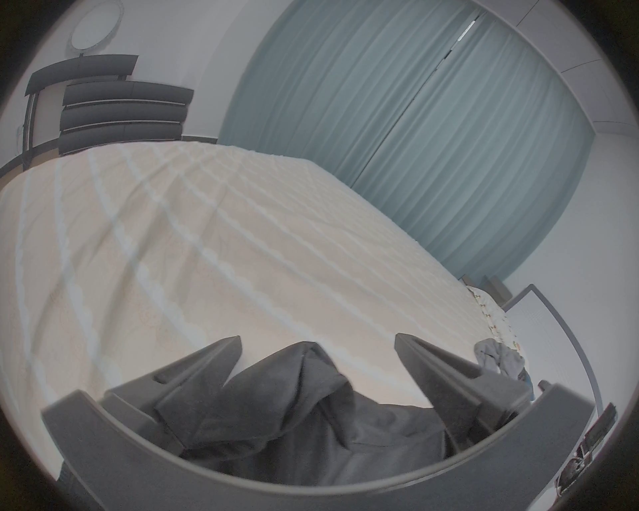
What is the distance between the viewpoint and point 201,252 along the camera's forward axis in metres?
0.180

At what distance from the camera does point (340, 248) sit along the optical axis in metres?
0.373

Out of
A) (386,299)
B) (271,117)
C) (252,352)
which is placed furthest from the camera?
(271,117)

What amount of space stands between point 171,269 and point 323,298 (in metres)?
0.188

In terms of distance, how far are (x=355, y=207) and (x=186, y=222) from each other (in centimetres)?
66.7

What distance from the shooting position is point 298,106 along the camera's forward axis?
117.4 cm

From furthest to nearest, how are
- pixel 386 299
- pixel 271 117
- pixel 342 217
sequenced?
pixel 271 117
pixel 342 217
pixel 386 299

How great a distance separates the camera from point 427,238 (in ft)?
4.154

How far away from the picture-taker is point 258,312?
0.559 feet

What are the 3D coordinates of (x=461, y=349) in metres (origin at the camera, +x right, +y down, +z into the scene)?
(0.385, 0.255, 0.346)

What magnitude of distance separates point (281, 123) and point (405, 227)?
139.5 cm

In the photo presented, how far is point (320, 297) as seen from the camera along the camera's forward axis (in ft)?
0.773

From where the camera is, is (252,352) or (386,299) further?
(386,299)

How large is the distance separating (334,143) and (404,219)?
0.822m

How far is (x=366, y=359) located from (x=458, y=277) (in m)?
1.725

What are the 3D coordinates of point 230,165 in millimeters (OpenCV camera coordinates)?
(-231, -235, 392)

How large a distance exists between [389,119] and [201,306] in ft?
4.932

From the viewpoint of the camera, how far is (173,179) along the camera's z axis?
23.2cm

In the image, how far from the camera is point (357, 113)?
106.8 centimetres

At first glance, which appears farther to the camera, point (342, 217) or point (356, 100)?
point (356, 100)

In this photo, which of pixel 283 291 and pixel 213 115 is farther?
pixel 213 115

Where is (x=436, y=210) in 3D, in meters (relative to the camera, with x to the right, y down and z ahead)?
(0.915, -0.349, 1.160)

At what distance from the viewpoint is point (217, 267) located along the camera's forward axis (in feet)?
0.589
